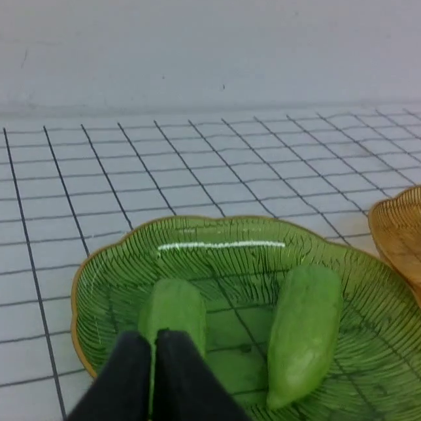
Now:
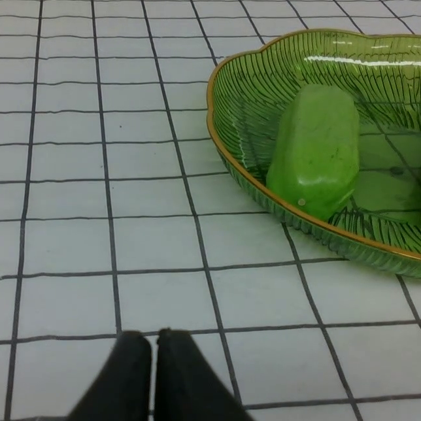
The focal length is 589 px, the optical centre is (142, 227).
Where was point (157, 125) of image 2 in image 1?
[30, 319]
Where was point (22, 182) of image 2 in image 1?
out of view
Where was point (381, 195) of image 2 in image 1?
[234, 376]
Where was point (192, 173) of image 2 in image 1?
[63, 371]
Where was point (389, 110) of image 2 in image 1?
[238, 282]
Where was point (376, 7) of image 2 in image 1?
[224, 172]
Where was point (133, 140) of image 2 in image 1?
[6, 339]
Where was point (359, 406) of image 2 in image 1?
out of view
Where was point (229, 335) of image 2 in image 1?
out of view
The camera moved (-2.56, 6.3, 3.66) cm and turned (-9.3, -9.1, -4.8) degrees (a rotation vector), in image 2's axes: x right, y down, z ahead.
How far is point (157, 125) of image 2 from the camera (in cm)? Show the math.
Same point in image 1: (30, 319)
Lens distortion: small
Corrected for the turn = (30, 319) rotated by (9.3, 9.1, 4.8) degrees = (123, 216)
Disparity in y = 216 - 125 = 91 px
Pixels from centre = 216 - 227 = -11 px
Depth = (focal length · move down - pixels from centre · move ahead) / disparity = (589 · 6.3 - (-11) · 3.66) / 91 = (3710.7 - (-40.26)) / 91 = 3750.96 / 91 = 41.2 cm
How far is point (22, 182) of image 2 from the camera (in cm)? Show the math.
Same point in image 1: out of view, so can't triangulate
Estimated depth ≈ 35.7 cm
